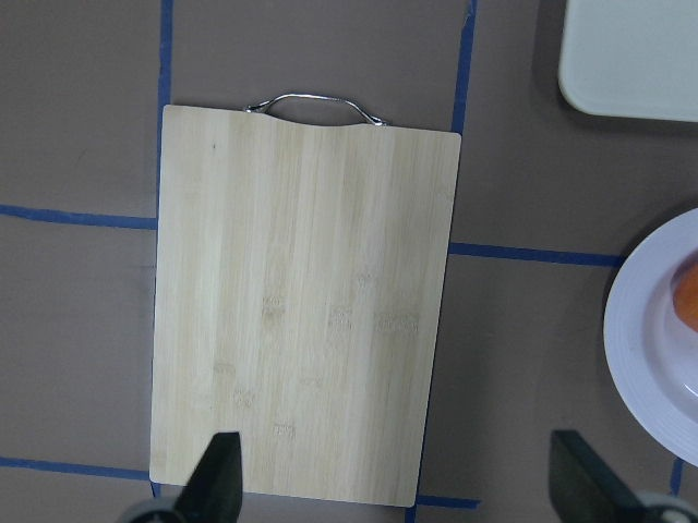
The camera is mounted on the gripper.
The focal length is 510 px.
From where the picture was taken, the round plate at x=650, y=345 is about 16.7 inches away.
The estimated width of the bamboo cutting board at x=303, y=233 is 9.6 inches.
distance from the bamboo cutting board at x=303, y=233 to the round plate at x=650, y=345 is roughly 12.1 inches
